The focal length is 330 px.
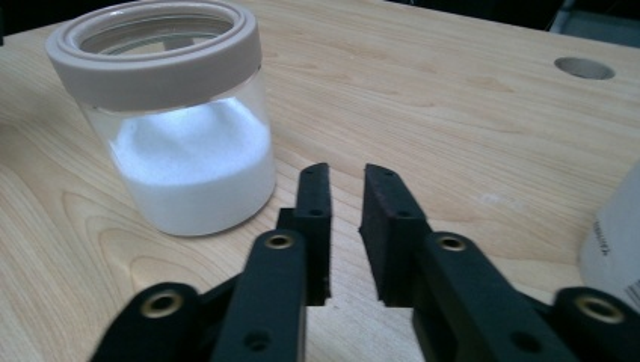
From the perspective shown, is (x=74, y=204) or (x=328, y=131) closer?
(x=74, y=204)

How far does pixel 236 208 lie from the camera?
0.16m

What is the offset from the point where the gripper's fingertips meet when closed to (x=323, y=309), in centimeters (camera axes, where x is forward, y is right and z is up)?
(2.8, -0.7, -4.9)

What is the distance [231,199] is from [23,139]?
0.19 metres

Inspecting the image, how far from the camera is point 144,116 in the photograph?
0.390ft

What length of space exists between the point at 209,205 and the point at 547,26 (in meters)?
1.75

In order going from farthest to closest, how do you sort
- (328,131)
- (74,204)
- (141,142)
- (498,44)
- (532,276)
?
(498,44)
(328,131)
(74,204)
(532,276)
(141,142)

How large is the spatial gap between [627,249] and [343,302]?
4.43 inches

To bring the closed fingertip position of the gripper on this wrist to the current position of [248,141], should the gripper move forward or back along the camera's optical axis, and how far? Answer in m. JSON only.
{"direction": "forward", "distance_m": 0.039}

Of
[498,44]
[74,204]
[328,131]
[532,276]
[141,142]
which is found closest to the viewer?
[141,142]

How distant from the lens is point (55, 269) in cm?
15.5

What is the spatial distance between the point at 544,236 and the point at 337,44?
0.896 ft

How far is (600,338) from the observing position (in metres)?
0.05

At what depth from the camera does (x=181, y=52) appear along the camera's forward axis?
11.0cm

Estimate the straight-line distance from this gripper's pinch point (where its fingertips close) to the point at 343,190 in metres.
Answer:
0.08

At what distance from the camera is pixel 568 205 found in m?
0.18

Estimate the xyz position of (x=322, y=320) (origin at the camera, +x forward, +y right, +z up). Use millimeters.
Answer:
(137, 1, -58)

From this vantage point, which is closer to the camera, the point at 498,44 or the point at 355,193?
the point at 355,193

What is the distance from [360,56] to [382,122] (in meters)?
0.12

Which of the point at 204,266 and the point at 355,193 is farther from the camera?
the point at 355,193

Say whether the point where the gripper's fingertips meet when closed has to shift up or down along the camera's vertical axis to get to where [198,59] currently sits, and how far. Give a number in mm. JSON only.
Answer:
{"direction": "up", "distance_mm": 48}

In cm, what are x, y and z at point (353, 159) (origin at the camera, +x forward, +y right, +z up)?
(21.3, 2.2, 1.4)

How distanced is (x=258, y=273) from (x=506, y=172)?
193 millimetres

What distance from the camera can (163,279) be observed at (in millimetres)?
151

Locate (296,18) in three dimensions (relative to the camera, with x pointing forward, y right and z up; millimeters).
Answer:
(413, -29, 205)

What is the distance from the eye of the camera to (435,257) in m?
0.06

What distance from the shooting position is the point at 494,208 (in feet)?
0.60
